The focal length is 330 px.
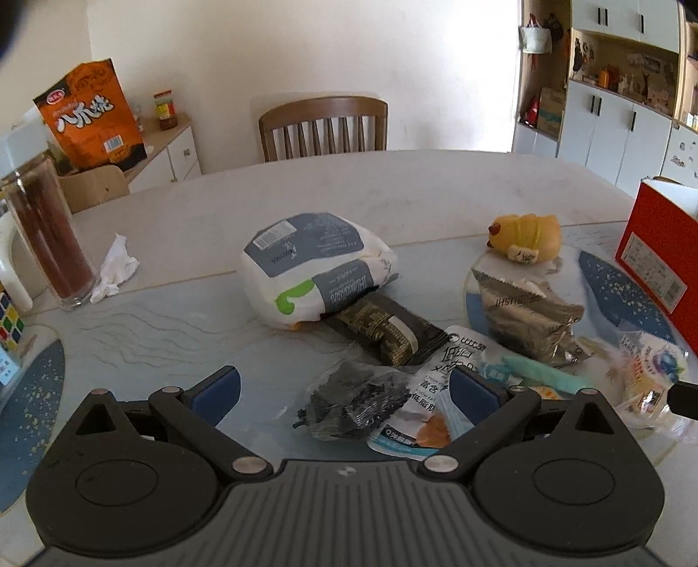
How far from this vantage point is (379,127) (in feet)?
3.449

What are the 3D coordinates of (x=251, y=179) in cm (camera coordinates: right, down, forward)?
(-15.1, -17.7, 48.1)

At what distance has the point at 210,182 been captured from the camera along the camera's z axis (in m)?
0.488

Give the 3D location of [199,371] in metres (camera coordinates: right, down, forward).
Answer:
(-0.107, 0.058, 0.216)

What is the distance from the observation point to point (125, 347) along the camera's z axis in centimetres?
23.1

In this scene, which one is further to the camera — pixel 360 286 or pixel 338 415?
pixel 360 286

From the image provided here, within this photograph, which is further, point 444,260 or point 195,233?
point 195,233

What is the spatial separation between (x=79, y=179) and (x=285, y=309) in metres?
0.580

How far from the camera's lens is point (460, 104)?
3.588 feet

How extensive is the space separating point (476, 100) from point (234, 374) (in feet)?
4.543

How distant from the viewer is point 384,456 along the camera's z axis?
0.549 feet

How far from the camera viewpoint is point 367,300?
0.732 ft

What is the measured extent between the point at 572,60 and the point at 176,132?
2.719 metres

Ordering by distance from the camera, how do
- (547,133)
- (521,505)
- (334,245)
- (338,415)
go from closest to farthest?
(521,505) → (338,415) → (334,245) → (547,133)

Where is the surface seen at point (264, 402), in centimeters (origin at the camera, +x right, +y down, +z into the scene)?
(-5.3, 7.2, 19.7)

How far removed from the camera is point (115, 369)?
213 mm

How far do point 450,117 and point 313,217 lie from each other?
115.7cm

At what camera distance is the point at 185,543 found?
0.115 ft

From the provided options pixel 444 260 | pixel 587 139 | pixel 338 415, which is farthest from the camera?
pixel 587 139

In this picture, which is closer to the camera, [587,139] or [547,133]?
[587,139]

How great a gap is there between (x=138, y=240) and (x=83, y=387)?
22.7cm

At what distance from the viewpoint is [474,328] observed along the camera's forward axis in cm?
23.8

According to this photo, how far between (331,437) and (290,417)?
4.3 cm
